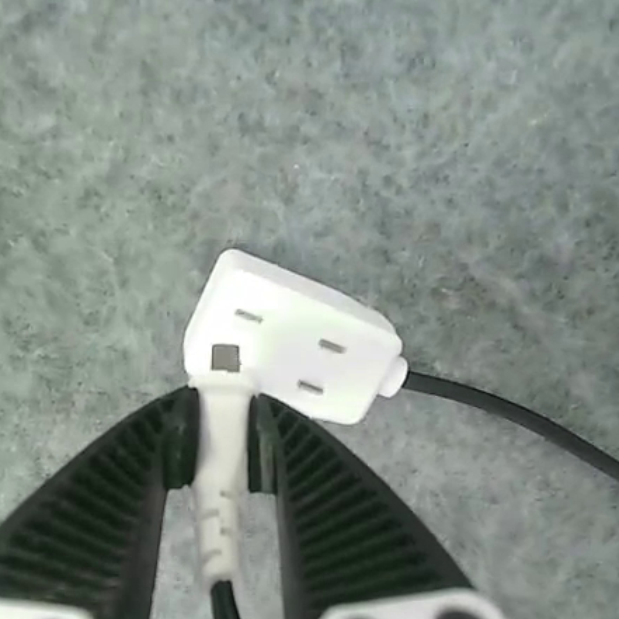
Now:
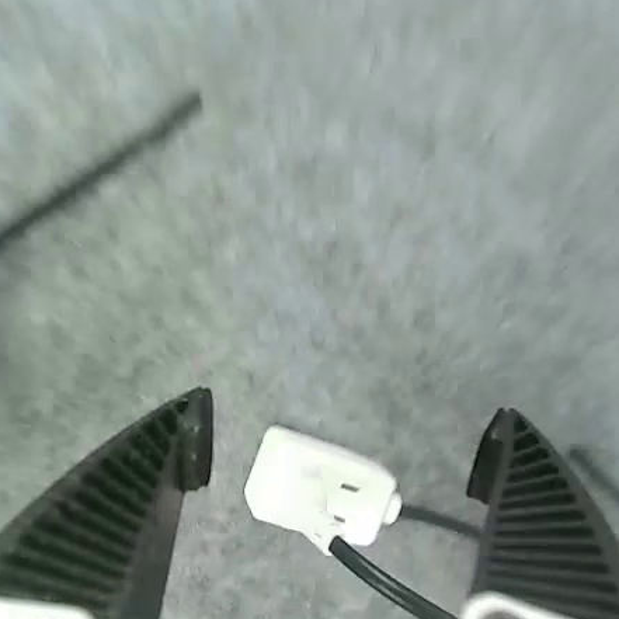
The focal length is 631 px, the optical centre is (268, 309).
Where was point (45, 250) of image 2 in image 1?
out of view
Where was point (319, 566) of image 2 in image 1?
hidden
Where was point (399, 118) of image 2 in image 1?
out of view
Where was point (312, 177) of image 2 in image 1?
out of view
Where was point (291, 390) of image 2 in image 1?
[224, 209]
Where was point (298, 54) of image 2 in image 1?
out of view
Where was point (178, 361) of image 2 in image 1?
[49, 187]
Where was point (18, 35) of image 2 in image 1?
out of view
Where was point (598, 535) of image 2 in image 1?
on the gripper
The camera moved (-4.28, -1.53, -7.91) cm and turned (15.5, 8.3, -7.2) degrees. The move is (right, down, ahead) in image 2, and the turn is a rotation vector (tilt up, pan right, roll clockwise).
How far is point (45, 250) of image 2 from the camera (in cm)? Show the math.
Same point in image 1: out of view, so can't triangulate
Depth ≈ 22.1 cm
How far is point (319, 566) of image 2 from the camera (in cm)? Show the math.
Same point in image 1: hidden, so can't triangulate
Depth ≈ 24.7 cm
